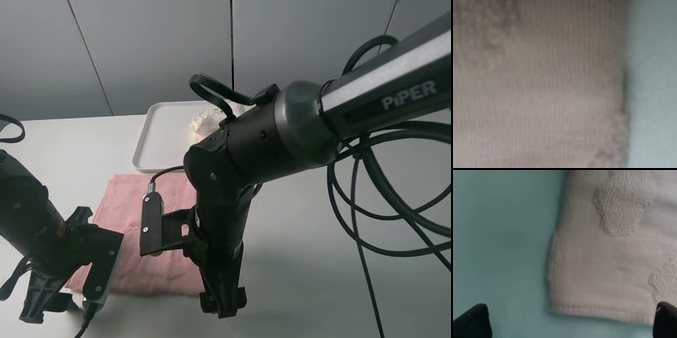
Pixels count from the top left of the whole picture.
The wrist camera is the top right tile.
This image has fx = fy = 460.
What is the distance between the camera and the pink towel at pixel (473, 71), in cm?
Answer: 9.8 cm
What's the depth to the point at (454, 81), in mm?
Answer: 100 mm
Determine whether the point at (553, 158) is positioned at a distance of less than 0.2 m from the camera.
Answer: Yes
